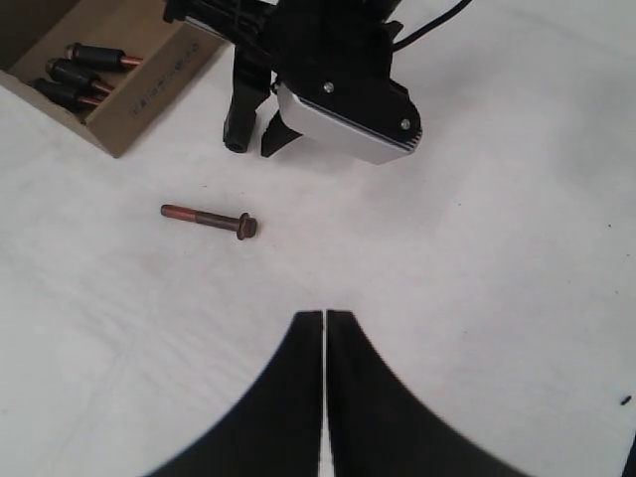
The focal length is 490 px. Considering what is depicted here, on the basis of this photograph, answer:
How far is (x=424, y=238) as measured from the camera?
370mm

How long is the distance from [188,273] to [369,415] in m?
0.310

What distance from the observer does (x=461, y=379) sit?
1.091 feet

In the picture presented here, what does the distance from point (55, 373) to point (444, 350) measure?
0.268 m

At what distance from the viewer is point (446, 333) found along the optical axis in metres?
0.344

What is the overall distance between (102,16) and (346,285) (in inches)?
13.21

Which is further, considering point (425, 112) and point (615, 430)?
point (425, 112)

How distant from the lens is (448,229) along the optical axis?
372 millimetres

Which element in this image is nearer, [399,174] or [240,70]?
[240,70]

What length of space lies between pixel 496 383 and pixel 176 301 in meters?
0.229

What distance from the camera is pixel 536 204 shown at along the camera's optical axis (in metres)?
0.377

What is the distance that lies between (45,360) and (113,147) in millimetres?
163

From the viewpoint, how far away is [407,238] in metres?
0.370

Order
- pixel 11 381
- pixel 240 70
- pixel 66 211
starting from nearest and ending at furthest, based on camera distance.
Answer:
pixel 240 70 → pixel 11 381 → pixel 66 211

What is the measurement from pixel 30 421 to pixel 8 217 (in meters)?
0.155

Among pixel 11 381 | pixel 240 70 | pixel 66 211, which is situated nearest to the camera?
pixel 240 70

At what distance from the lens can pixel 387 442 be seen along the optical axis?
0.066 metres

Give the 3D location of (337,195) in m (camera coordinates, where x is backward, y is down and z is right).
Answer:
(-0.386, -0.017, 0.015)

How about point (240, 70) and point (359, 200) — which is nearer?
point (240, 70)

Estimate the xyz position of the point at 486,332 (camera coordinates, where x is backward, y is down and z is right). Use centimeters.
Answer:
(-34.3, 8.0, 11.7)

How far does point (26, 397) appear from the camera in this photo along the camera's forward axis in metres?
0.335

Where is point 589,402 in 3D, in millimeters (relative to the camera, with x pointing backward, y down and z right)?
(-324, 121, 177)

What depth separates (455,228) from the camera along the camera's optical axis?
1.221 ft
